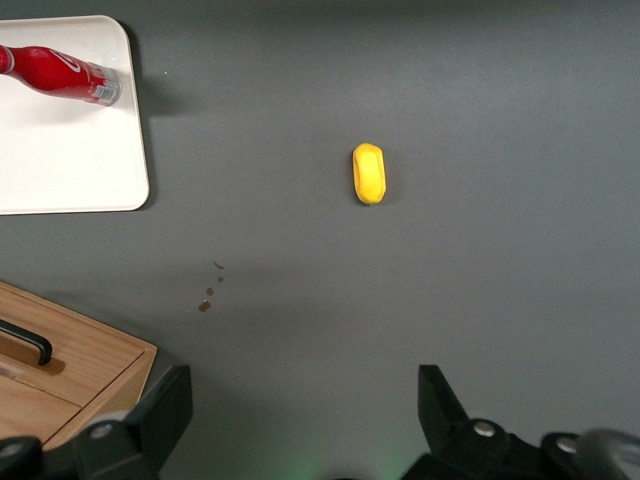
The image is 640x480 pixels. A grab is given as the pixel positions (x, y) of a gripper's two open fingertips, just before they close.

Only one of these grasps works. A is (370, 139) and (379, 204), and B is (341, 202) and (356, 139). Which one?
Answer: A

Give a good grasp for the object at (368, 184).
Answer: [[347, 175], [390, 172]]

